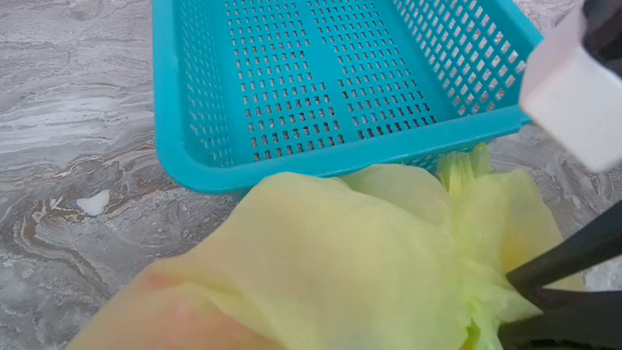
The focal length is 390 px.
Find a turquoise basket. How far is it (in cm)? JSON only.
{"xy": [344, 43], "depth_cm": 41.9}
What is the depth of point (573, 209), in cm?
32.8
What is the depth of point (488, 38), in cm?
32.4
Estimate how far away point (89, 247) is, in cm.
26.7
